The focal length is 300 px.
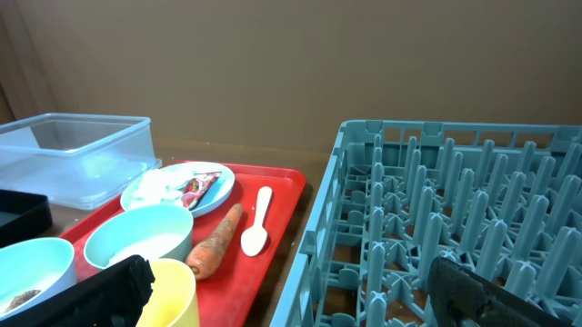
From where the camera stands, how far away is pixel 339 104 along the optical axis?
1.983ft

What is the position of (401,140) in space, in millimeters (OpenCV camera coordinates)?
(196, -39, 510)

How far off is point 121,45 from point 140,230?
0.541 meters

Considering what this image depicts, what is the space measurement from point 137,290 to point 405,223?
14.35 inches

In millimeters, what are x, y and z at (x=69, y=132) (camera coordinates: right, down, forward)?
(-511, -72, 683)

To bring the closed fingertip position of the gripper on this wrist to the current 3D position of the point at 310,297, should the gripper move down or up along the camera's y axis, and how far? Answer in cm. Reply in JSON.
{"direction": "down", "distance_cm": 7.3}

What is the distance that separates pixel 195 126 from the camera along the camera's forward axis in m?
0.748

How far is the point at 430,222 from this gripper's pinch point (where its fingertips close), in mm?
230

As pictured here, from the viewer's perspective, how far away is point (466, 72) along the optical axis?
20.01 inches

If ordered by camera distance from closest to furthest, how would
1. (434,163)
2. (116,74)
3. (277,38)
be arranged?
(434,163) < (277,38) < (116,74)

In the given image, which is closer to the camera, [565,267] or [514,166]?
[565,267]

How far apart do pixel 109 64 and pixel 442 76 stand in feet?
2.544

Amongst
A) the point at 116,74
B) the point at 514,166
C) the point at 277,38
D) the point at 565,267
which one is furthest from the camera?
the point at 116,74

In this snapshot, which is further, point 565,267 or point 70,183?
point 70,183

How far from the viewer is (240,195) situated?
495 millimetres

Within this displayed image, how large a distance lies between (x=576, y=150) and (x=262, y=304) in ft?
1.530

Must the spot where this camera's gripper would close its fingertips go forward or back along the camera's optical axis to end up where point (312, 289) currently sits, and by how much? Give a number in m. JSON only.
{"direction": "forward", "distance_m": 0.148}

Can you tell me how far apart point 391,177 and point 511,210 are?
15.9 cm

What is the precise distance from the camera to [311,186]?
51.7 cm

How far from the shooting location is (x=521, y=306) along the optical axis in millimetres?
63

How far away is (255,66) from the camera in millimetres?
626

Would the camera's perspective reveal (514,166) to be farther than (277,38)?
No

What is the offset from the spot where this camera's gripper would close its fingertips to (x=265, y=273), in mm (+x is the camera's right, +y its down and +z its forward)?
(-24, 86, 226)

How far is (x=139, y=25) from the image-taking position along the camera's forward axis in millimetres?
675

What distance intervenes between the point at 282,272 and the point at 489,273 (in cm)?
21.1

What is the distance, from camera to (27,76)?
806 millimetres

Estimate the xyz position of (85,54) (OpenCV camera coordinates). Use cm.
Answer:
(-53.0, -28.4, 76.3)
